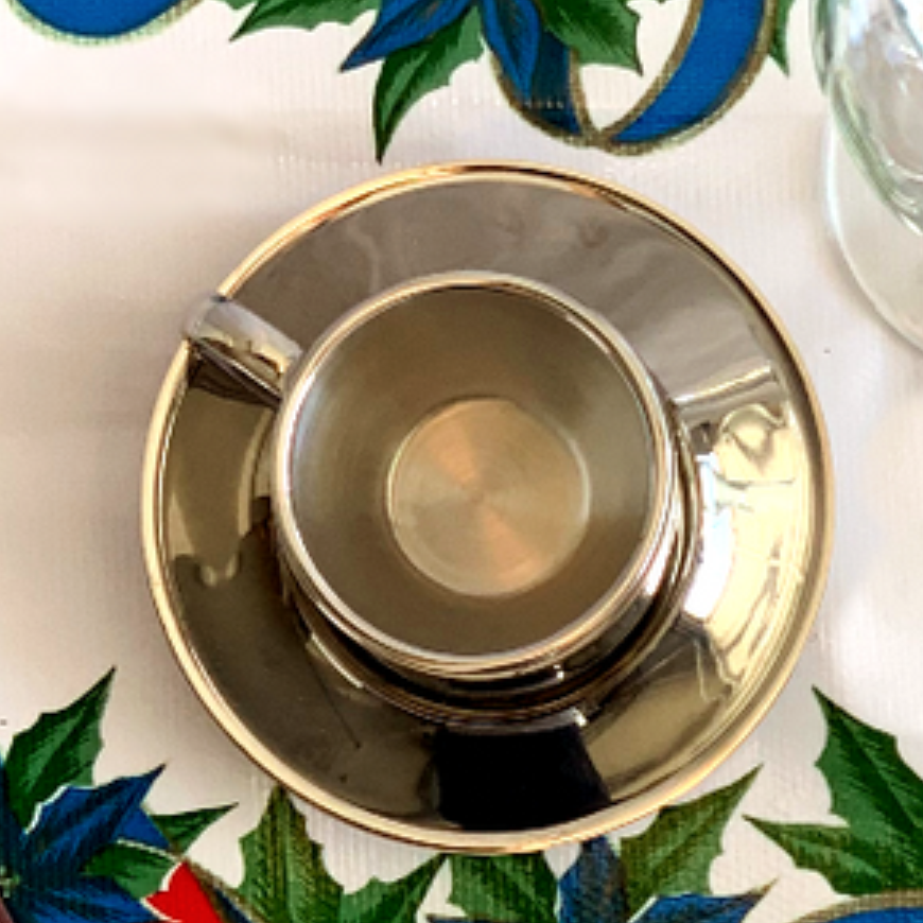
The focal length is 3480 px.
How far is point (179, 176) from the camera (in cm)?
55.8
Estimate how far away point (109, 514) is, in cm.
55.5
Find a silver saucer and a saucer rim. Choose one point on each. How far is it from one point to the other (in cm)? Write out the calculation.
Silver saucer: at (622, 701), depth ≈ 53.6 cm
Saucer rim: at (733, 711), depth ≈ 54.0 cm
Gap across the image ≈ 1.7 cm
Depth gap = 54.0 - 53.6 = 0.4 cm
Straight-line distance = sqrt(gap across the image^2 + depth gap^2) = sqrt(1.7^2 + 0.4^2) = 1.7 cm
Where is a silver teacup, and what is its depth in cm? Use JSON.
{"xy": [463, 488], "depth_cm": 52.7}
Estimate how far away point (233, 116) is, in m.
0.559
